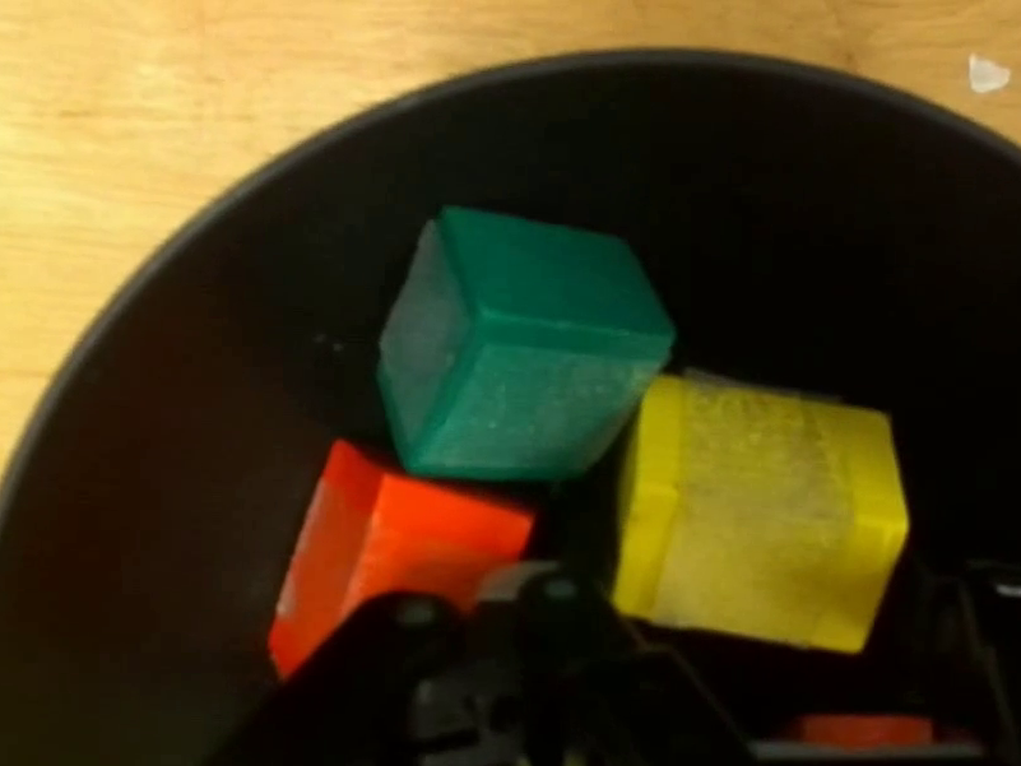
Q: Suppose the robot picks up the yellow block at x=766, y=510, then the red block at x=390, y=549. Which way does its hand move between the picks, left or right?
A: left
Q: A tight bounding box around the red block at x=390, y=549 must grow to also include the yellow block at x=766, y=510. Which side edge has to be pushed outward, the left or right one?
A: right
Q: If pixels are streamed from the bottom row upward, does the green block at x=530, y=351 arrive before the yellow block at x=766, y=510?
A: no
